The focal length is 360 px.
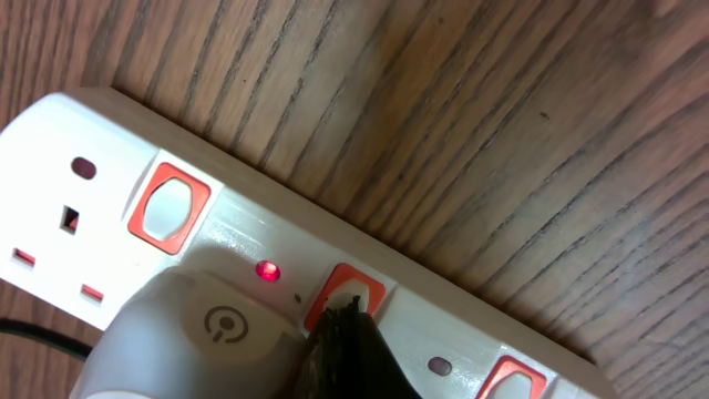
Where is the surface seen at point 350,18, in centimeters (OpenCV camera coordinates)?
(0.0, -4.6, 9.3)

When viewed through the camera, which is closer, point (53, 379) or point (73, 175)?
point (73, 175)

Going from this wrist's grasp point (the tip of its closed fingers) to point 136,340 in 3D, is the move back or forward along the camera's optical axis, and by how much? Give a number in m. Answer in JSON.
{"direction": "back", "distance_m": 0.024}

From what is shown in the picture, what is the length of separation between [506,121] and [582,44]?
0.080 feet

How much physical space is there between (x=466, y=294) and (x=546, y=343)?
0.102 feet

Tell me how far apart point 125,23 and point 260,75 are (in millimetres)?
42

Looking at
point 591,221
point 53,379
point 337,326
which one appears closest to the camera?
point 337,326

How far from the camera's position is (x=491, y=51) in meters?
0.09

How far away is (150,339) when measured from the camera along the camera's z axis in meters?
0.07

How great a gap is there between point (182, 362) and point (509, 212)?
3.62 inches

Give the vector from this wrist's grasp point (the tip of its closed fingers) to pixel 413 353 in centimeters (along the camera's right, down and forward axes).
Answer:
(1.8, 0.9, 0.6)

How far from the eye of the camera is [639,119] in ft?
0.31

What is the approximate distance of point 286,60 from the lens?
0.10 meters

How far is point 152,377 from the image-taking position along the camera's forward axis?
67mm

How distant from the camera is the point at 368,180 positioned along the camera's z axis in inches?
4.27

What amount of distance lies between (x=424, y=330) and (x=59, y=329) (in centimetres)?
16.0

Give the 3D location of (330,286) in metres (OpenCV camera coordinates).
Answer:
(-0.006, 0.024, 0.098)

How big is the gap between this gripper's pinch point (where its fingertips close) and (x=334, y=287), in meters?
0.01

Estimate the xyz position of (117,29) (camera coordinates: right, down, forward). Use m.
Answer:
(-0.067, -0.049, 0.103)

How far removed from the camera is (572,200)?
0.10 meters

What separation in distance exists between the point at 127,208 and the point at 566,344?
0.470ft

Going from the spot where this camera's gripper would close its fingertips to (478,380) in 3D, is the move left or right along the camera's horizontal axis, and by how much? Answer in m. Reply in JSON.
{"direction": "right", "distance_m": 0.036}

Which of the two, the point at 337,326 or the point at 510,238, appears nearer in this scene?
the point at 337,326

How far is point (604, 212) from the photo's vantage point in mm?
103

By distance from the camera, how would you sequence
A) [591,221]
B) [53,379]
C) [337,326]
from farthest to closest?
[53,379]
[591,221]
[337,326]

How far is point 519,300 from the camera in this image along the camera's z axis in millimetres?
117
